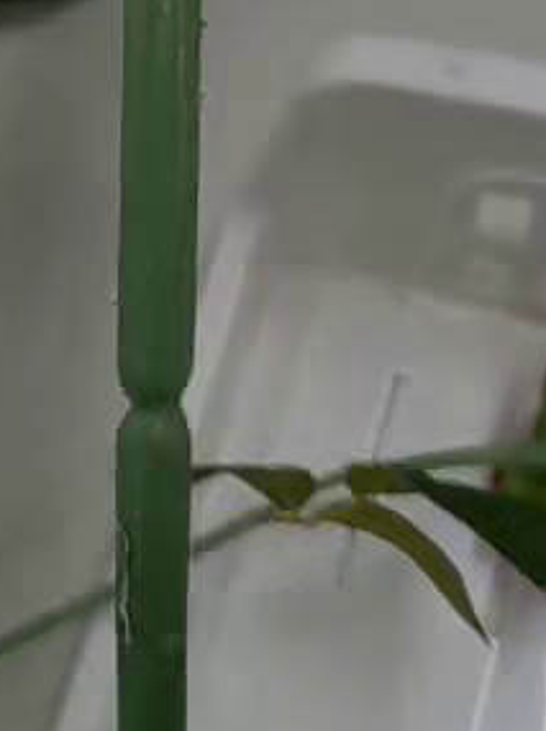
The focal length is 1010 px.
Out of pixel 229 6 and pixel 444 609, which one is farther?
pixel 229 6

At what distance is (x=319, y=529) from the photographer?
0.34m

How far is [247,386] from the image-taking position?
359 mm

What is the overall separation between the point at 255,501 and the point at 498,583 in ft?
0.27

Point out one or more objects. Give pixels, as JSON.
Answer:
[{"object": "thick green stem", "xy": [155, 296]}]

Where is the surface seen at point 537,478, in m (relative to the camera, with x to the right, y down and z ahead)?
(0.081, 0.035, 0.329)

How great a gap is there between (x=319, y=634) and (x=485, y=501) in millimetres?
74

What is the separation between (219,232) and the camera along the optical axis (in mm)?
388

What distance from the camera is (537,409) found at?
13.88 inches

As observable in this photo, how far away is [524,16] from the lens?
15.88 inches

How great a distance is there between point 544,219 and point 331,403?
0.10 meters

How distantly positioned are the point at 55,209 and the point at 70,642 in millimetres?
167

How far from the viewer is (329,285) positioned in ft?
1.22

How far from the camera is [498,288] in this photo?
0.34 m

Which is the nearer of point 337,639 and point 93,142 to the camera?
point 337,639

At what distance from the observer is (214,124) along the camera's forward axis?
0.40 meters

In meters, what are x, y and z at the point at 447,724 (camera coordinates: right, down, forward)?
(0.053, 0.112, 0.325)
